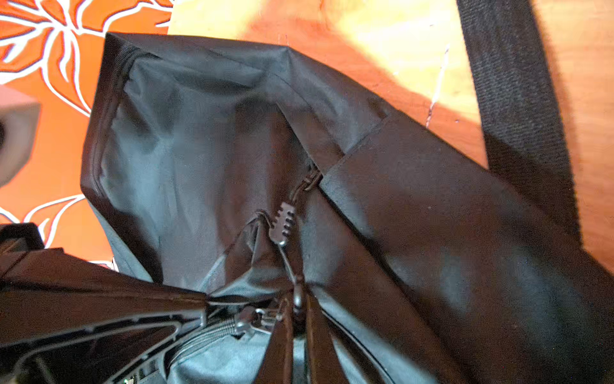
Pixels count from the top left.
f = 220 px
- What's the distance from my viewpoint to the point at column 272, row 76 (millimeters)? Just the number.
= 177
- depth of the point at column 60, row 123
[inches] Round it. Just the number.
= 17
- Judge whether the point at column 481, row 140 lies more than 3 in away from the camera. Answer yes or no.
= yes
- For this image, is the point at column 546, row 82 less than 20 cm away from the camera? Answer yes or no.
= yes
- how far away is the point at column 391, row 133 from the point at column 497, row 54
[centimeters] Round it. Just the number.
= 6
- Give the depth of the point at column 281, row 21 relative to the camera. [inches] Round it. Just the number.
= 9
